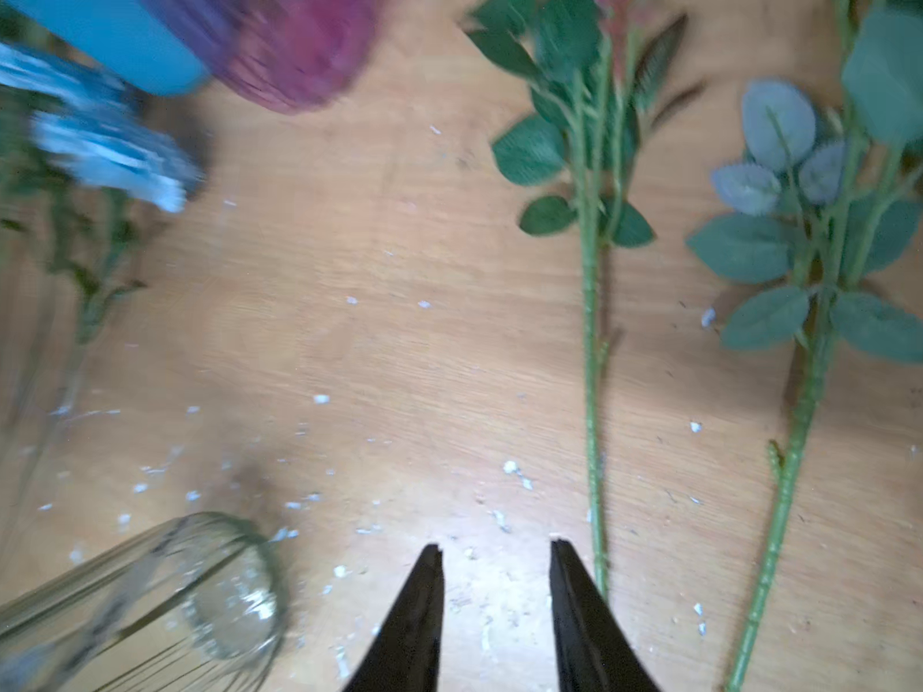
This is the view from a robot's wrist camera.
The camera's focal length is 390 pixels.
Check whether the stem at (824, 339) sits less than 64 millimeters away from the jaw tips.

No.

